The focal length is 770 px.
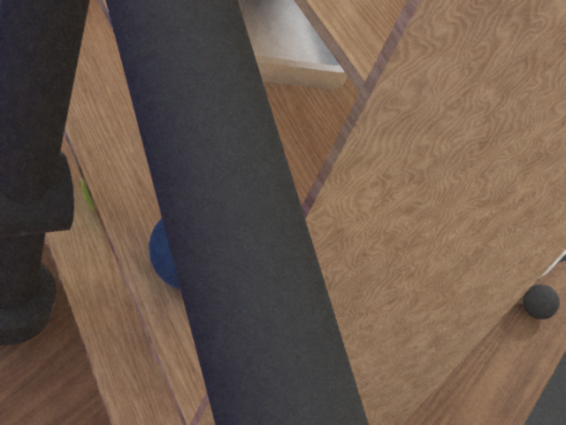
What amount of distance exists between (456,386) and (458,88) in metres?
0.57

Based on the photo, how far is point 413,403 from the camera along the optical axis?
2.385ft

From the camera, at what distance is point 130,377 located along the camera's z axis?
717 mm

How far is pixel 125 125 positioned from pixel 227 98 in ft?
1.48

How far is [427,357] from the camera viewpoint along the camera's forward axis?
63.1 cm

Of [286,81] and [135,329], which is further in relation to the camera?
[135,329]

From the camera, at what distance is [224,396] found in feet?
0.84

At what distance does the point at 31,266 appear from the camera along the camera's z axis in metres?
0.66

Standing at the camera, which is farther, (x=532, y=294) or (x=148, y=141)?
(x=532, y=294)

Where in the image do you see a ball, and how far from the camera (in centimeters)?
(541, 301), 92.3 centimeters

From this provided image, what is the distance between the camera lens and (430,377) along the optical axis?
2.240 ft

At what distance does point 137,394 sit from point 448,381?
0.34 metres

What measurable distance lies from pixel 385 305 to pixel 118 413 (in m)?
0.31

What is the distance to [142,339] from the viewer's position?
0.75 meters

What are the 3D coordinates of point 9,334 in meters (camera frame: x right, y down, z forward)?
(-0.244, 0.108, 0.688)

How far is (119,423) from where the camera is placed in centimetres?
68.4

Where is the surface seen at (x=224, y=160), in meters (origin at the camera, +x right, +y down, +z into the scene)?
(-0.020, -0.018, 0.268)

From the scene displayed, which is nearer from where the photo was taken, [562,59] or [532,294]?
[562,59]
